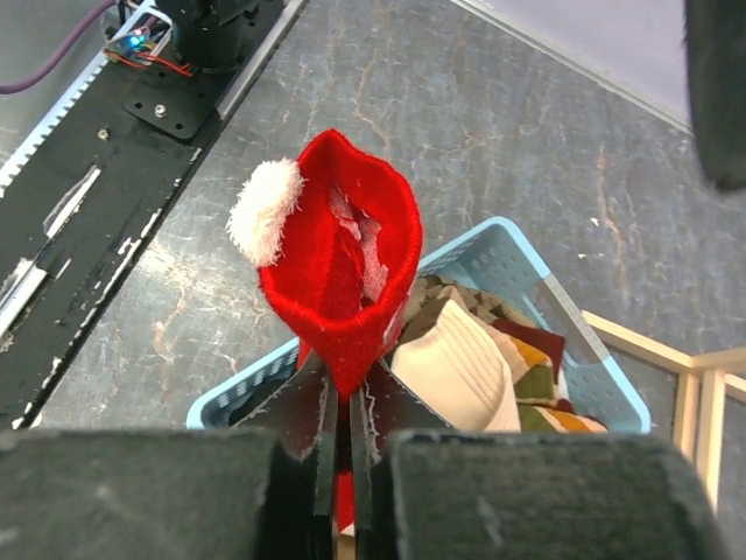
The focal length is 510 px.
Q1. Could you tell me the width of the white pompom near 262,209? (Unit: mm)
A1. Approx. 11 mm.

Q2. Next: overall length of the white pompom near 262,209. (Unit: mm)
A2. Approx. 24 mm.

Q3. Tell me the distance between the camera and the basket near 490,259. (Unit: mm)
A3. Approx. 447 mm.

